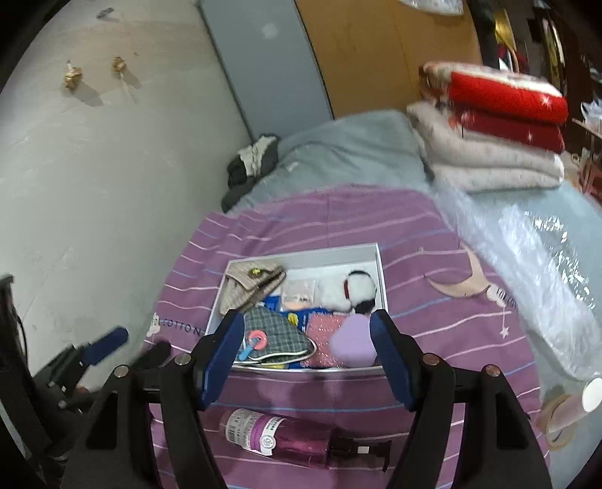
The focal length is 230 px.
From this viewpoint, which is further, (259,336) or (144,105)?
(144,105)

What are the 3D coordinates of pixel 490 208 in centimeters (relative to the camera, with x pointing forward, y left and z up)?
(47.3, -50.0, 12.0)

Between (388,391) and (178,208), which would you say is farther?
(178,208)

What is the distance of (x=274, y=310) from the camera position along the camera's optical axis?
14.13 inches

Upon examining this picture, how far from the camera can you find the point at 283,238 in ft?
1.468

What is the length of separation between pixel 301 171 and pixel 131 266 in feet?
1.843

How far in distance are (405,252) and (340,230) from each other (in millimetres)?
124

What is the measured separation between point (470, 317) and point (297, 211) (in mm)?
381

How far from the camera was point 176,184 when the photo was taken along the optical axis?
2.084ft

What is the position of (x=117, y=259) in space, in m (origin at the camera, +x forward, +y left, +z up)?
(0.432, 0.465, -0.016)

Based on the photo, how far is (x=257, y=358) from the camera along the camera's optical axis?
9.85 inches

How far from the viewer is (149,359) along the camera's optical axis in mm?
120

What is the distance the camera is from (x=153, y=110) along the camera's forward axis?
498 millimetres

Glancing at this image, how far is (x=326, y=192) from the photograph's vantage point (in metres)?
0.514

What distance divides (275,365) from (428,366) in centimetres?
23.1

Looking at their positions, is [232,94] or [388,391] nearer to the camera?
[388,391]

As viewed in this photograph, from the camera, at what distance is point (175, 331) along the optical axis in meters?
0.326

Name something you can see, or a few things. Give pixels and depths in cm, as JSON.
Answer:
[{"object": "pink glittery cloth", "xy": [320, 337], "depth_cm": 28.5}, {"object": "white plush dog", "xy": [348, 292], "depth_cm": 31.0}, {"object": "green plaid pouch", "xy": [277, 333], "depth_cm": 26.0}, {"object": "beige plaid pouch", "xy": [250, 284], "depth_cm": 35.5}, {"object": "purple spray bottle", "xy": [280, 436], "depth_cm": 18.1}, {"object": "shallow white box", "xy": [379, 263], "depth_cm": 32.0}]
